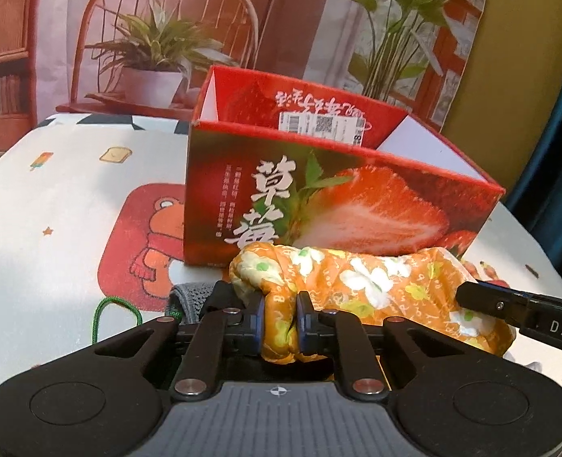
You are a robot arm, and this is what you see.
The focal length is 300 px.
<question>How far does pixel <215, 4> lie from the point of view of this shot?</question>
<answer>47.4 centimeters or so.</answer>
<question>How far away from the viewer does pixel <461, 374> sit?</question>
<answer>Pixel <461, 374> sits about 5.7 centimeters away.</answer>
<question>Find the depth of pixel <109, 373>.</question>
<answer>Pixel <109, 373> sits about 5.8 centimeters away.</answer>
